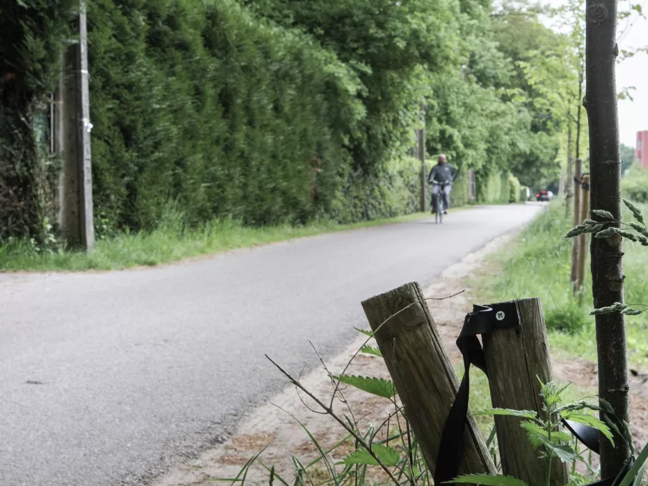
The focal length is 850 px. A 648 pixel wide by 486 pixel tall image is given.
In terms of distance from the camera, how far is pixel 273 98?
58.1 feet

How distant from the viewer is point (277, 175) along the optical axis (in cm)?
1815

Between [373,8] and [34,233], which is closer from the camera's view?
[34,233]

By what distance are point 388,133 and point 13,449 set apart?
21.4m

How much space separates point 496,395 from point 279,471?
194 cm

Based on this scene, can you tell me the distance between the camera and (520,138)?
188 ft

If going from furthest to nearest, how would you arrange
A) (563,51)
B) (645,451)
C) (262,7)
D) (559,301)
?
1. (262,7)
2. (563,51)
3. (559,301)
4. (645,451)

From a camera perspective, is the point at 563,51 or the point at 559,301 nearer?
the point at 559,301

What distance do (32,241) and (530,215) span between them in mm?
23582

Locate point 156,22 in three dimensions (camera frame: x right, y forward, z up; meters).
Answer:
(-2.69, 13.53, 3.53)

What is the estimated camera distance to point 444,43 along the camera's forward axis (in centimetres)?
2099

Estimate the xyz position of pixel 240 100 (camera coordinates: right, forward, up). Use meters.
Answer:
(-1.61, 16.27, 2.73)

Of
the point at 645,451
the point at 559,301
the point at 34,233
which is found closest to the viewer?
the point at 645,451

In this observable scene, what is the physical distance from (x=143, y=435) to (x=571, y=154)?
46.9 ft

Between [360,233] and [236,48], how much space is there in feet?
17.0

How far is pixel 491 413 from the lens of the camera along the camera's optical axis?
1715 millimetres

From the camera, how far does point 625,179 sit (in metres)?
22.5

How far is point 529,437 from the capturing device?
70.7 inches

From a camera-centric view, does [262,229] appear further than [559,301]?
Yes

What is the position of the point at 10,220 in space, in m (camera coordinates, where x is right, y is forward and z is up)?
(-4.14, 11.15, 0.30)

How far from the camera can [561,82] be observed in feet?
48.8

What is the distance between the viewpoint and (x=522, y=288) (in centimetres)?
833

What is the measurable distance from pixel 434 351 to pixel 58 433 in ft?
9.49
